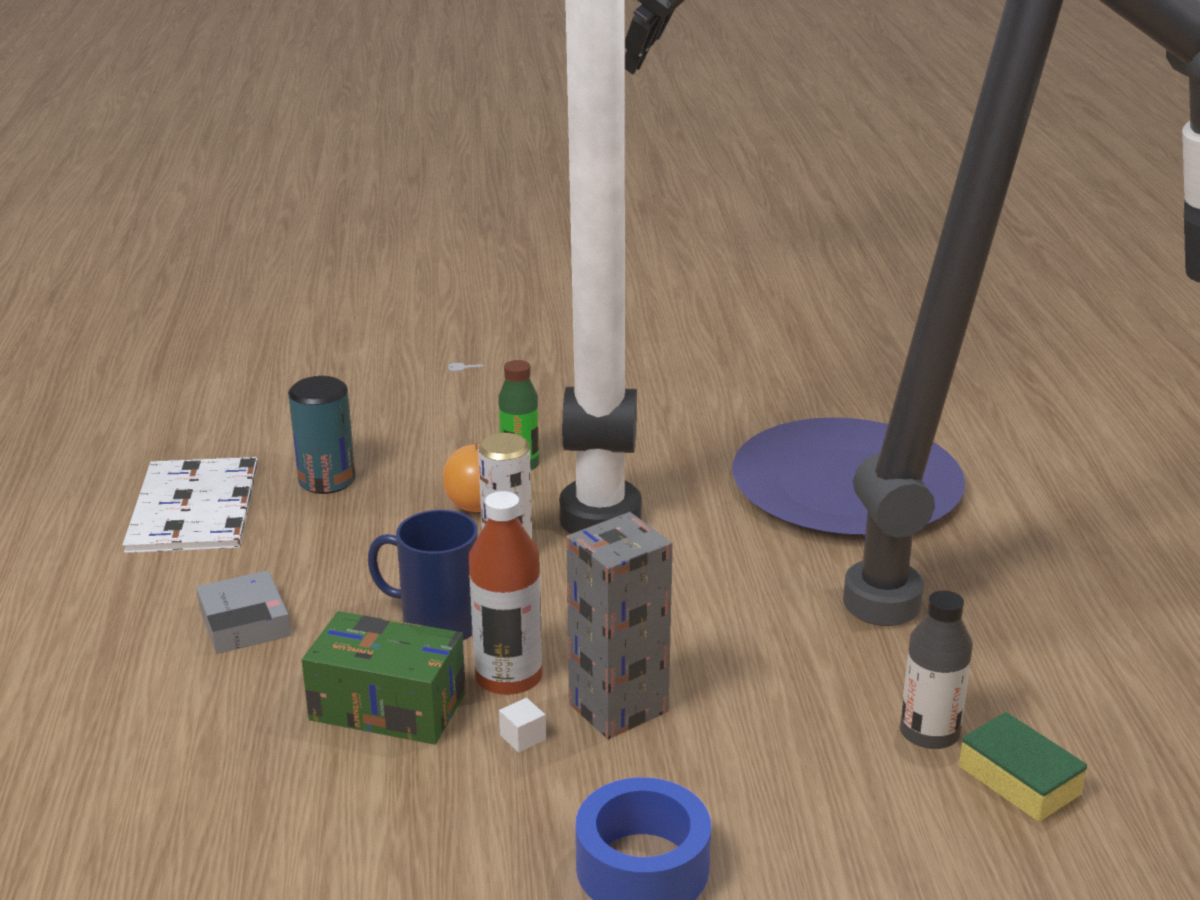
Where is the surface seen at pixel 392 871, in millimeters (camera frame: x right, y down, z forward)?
(-169, 343, 1281)

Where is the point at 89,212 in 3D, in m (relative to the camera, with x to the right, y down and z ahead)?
(-0.834, -0.388, 2.573)

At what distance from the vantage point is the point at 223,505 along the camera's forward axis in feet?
5.765

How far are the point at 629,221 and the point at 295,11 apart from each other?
61.18 inches

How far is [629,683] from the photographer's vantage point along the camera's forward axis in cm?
140.7

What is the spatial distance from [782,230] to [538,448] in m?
0.824

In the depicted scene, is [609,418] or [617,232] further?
[609,418]

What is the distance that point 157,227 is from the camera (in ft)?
8.251

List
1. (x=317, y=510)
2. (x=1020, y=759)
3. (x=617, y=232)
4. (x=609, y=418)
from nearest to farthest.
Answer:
(x=1020, y=759) → (x=617, y=232) → (x=609, y=418) → (x=317, y=510)

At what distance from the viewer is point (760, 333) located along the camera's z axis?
2.166 m

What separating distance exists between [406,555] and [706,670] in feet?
1.011

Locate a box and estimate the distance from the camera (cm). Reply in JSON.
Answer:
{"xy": [384, 677], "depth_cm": 139.4}

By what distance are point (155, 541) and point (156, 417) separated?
1.013 feet

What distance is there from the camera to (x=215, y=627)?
1.527 m

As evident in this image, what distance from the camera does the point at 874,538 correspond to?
60.86 inches

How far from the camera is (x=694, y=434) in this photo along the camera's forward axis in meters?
1.917

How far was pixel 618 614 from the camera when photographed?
53.59 inches

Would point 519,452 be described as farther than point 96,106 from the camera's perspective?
No
